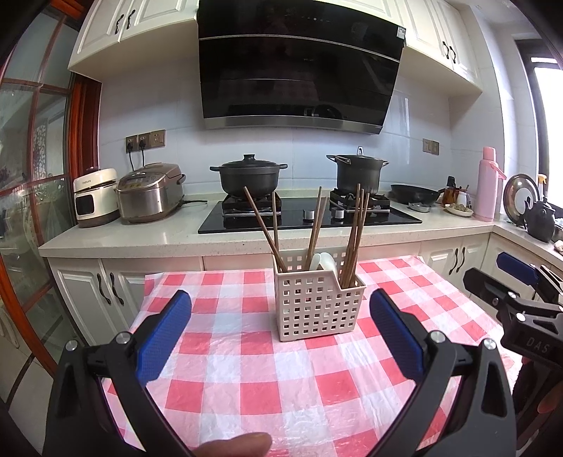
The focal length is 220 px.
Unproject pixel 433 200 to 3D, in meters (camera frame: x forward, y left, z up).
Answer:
(0.966, -0.836, 0.166)

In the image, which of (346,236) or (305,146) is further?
(305,146)

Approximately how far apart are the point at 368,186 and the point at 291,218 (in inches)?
13.85

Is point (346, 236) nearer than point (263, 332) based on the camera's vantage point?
No

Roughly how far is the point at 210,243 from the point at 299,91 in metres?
0.76

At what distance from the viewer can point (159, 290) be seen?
48.9 cm

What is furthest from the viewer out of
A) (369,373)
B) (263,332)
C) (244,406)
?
(263,332)

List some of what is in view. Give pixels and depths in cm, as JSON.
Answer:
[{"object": "desk", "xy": [246, 369], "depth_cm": 29.2}]

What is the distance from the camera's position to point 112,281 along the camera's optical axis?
567mm

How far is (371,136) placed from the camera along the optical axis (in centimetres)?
110.0

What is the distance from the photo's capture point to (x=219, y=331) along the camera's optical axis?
37.4cm

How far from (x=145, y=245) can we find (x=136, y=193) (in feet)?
0.90

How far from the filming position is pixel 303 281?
1.013 feet

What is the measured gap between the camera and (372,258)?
2.121ft

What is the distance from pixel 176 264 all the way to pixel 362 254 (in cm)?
55.8

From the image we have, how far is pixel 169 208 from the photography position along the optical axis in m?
0.79

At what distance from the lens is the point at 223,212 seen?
0.76 meters

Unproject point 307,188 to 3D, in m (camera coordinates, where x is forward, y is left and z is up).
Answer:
(1.159, -0.145, 0.232)
